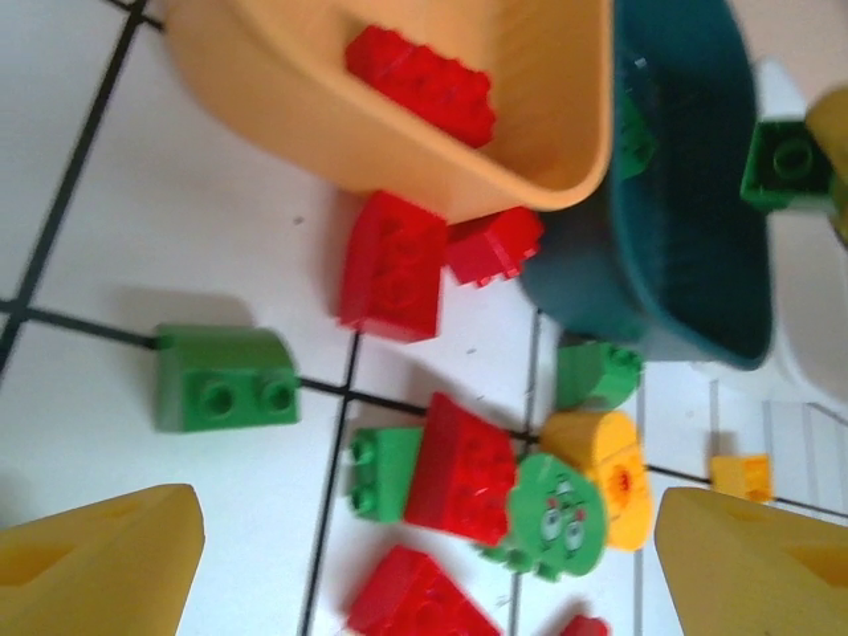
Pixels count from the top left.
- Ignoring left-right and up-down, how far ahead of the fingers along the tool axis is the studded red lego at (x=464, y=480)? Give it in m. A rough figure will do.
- I'd say 0.06 m.
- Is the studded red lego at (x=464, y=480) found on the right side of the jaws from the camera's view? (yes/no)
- Yes
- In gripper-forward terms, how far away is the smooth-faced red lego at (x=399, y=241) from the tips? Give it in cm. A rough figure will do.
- Looks like 11 cm.
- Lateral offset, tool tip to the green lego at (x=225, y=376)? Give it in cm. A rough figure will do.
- Around 5 cm to the left.
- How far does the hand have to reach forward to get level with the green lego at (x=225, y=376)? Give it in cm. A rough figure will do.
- The green lego at (x=225, y=376): 5 cm.
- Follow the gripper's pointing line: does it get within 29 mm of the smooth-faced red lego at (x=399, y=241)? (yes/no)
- Yes
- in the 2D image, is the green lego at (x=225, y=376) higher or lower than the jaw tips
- The green lego at (x=225, y=376) is higher in the 2D image.
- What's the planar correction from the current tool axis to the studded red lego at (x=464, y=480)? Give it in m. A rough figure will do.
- Go 0.01 m to the right and 0.05 m down.
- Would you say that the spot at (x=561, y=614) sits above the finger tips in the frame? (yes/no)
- No.
